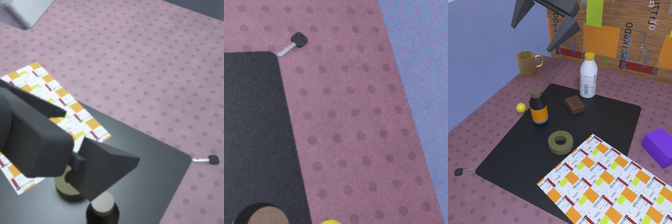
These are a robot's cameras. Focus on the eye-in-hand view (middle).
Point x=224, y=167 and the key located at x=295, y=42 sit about 0.191 meters from each other.
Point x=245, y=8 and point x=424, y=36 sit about 1.291 meters from each other.
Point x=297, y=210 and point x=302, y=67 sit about 0.182 meters from each other.
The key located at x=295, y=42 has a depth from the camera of 0.476 meters.
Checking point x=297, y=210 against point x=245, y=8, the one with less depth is point x=297, y=210.
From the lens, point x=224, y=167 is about 0.384 meters away.
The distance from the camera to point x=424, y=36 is 1.642 meters.
